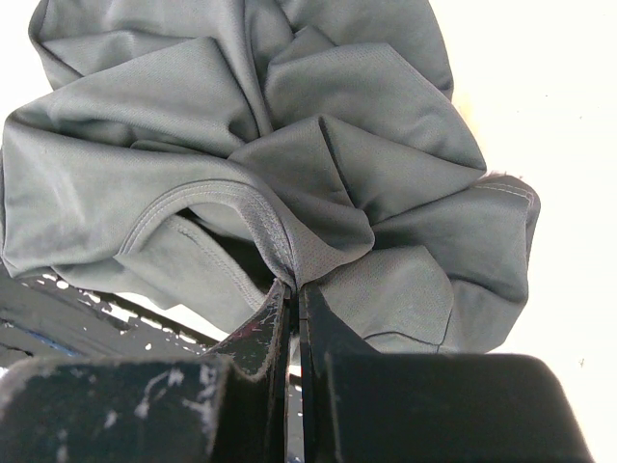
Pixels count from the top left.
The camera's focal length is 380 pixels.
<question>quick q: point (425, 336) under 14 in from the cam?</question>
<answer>Yes</answer>
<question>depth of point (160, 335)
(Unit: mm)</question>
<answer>Looks like 303 mm.</answer>
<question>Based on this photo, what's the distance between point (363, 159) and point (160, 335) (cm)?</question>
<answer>Just about 22.0 cm.</answer>
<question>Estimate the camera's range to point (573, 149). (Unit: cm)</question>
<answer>Point (573, 149) sits about 20.3 cm away.</answer>
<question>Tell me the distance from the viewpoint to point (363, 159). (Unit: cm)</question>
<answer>The camera is 19.0 cm from point (363, 159).</answer>
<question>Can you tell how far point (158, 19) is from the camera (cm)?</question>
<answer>Estimated at 22.1 cm.</answer>
